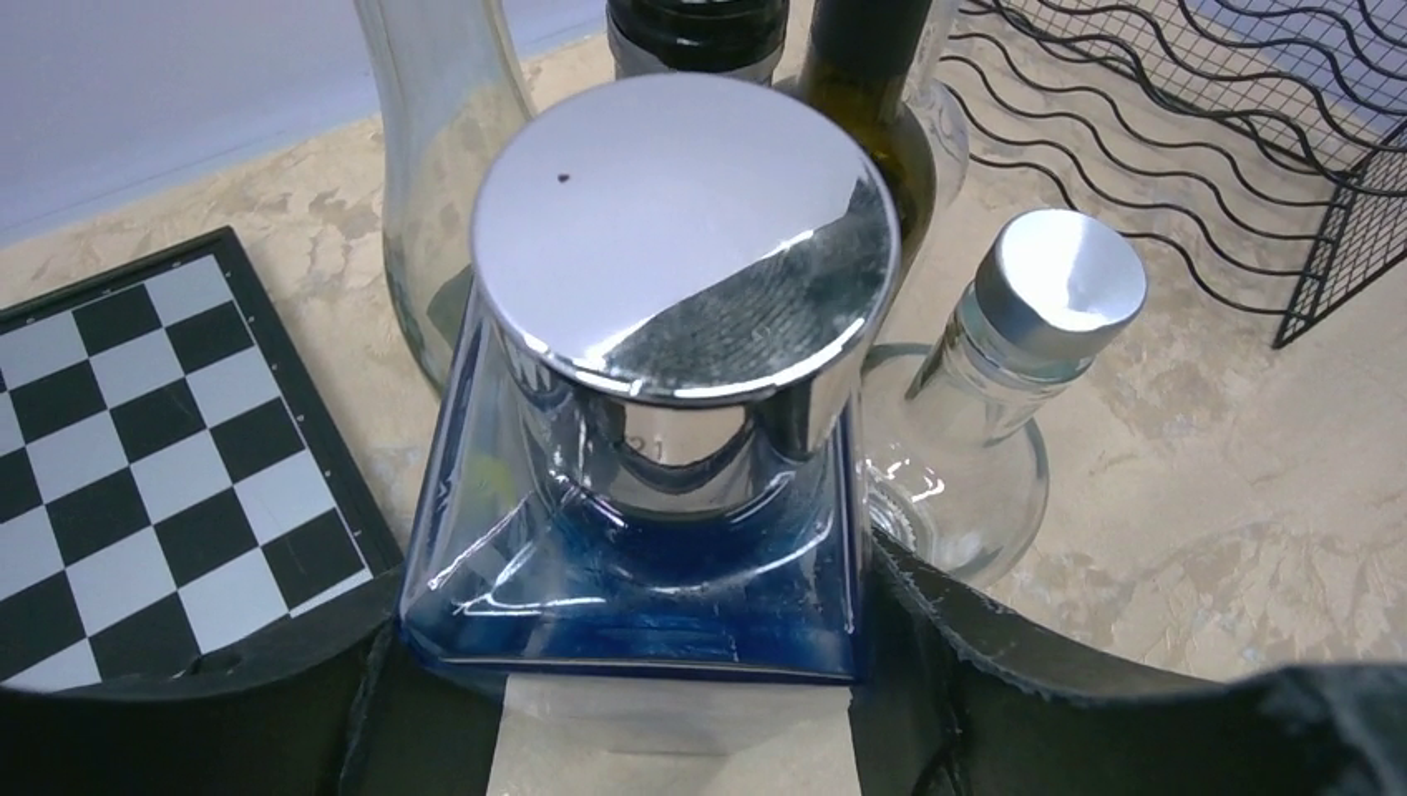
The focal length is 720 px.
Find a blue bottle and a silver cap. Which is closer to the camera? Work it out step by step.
Blue bottle: pixel (642, 538), depth: about 9.0 cm
Silver cap: pixel (1062, 281), depth: about 14.8 cm
Compare the depths: 9.0 < 14.8
Closer to the camera: blue bottle
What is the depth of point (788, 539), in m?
0.093
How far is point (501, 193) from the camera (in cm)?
7.4
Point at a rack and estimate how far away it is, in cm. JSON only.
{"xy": [1273, 203], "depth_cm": 51.2}
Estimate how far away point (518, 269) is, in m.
0.070
